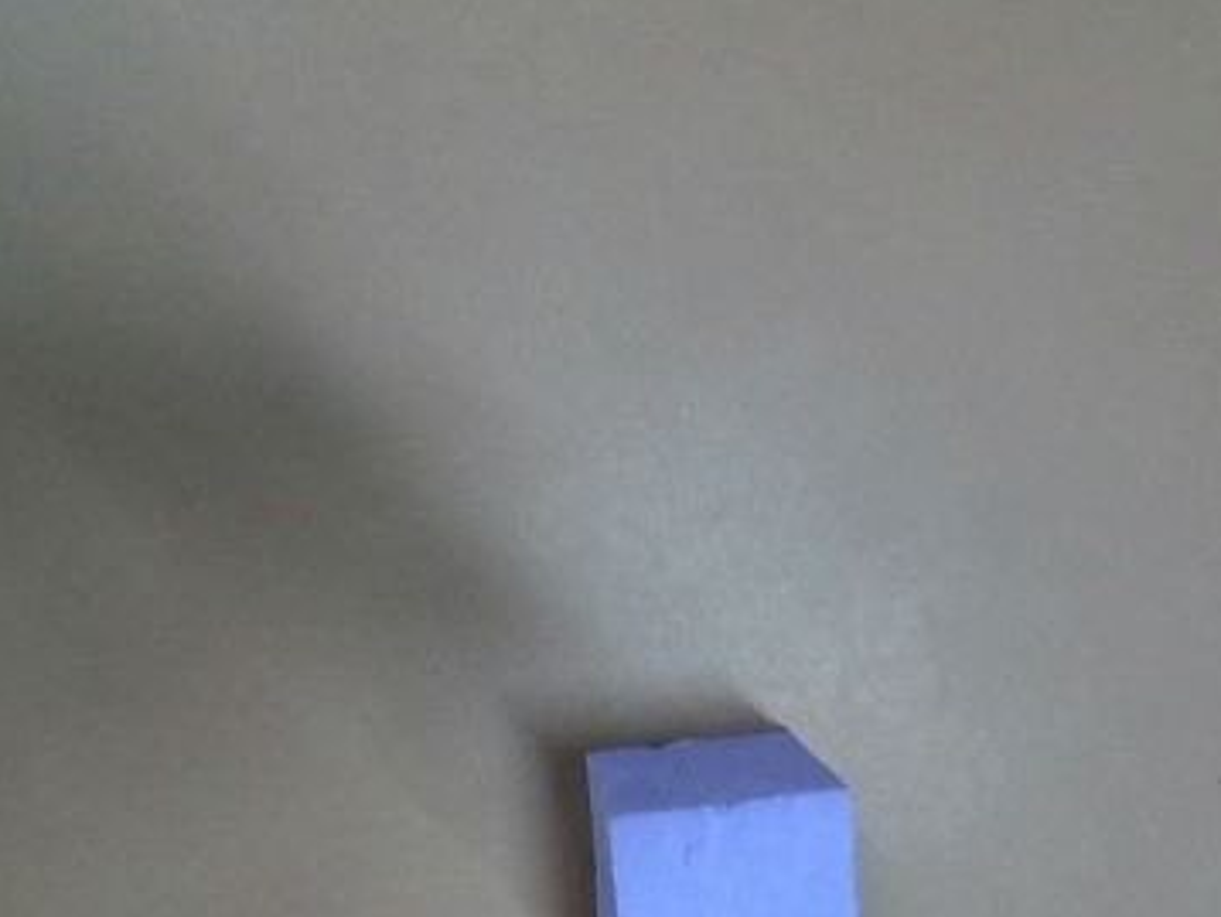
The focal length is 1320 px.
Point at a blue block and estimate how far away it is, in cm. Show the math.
Pixel: (724, 836)
Edges: (601, 908), (855, 878)
Size in the image = sqrt((855 - 601)^2 + (908 - 878)^2) = 256 px
Real size ≈ 6.0 cm
Distance = focal length * real size / size in the image = 1320 * 6.0 / 256 = 30.9 cm
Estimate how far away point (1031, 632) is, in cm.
37.6
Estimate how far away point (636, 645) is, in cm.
35.7
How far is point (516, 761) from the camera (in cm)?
35.5
